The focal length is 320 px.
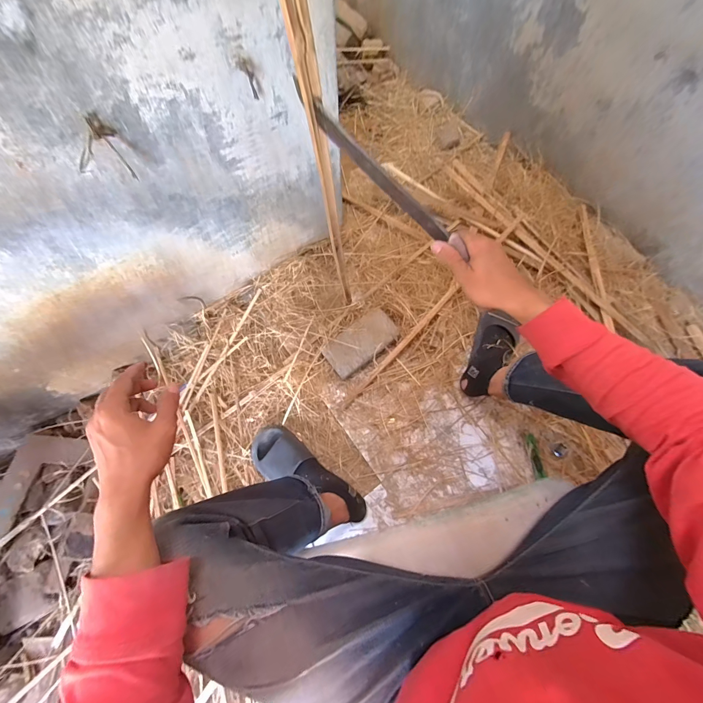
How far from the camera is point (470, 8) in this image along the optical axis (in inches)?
40.50

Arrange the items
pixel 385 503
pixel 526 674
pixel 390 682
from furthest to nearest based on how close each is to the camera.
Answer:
pixel 385 503
pixel 390 682
pixel 526 674

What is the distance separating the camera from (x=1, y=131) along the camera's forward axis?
410 millimetres

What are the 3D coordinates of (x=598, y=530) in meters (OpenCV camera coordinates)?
(0.319, 0.231, 0.413)

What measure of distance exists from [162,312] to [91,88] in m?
0.496

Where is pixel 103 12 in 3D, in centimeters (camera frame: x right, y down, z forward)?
(-30.1, -41.1, 38.7)

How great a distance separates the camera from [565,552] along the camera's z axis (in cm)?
42.9

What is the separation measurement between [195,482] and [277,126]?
839 millimetres

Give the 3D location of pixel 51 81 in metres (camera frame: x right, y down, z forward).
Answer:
(-0.379, -0.341, 0.403)

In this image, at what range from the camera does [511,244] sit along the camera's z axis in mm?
1001

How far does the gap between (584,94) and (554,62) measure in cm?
13.0

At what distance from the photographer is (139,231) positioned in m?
0.625

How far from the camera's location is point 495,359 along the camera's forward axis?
793mm

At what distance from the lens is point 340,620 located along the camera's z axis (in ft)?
1.235

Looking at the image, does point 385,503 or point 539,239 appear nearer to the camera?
point 385,503

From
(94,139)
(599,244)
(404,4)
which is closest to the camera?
(94,139)

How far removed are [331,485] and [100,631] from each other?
1.673 ft

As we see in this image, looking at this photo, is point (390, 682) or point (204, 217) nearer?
point (390, 682)

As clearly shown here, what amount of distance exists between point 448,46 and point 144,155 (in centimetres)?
120.2

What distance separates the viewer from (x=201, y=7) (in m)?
0.438

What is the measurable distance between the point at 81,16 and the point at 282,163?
371 millimetres

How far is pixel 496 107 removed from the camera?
1127 millimetres

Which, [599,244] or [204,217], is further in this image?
[599,244]
